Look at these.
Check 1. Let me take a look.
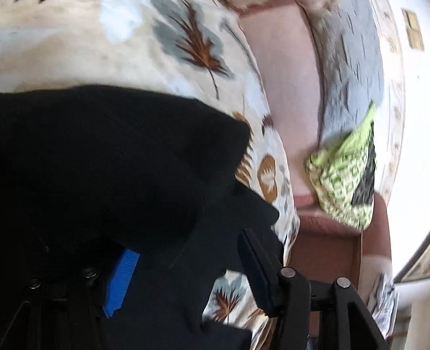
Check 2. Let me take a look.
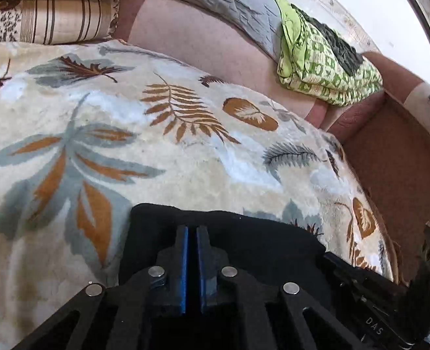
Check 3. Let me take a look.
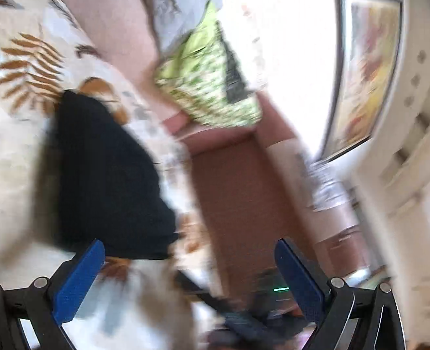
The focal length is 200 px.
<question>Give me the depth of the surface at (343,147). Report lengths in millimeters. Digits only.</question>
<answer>2062</answer>
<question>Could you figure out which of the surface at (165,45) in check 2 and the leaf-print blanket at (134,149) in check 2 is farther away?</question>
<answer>surface at (165,45) in check 2</answer>
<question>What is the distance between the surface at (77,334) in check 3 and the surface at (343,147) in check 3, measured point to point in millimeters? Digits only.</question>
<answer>2627</answer>
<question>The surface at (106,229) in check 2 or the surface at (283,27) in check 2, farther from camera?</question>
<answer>surface at (283,27) in check 2</answer>
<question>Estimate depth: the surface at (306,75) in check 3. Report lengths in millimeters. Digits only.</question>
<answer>1100</answer>
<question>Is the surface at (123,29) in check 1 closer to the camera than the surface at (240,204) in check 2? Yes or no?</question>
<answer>yes</answer>
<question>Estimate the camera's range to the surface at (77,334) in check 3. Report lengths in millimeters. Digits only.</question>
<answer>86</answer>
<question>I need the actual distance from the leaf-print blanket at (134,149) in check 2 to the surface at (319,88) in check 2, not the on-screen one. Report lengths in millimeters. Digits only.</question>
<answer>605</answer>
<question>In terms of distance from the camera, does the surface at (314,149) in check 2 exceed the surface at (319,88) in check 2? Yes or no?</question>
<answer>no</answer>
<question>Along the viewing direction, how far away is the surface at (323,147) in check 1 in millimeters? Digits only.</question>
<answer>567</answer>
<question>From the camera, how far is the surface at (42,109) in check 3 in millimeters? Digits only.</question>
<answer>138</answer>
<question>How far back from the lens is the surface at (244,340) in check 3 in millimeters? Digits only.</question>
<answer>175</answer>
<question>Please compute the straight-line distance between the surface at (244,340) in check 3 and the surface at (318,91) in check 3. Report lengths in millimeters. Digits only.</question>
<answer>1514</answer>
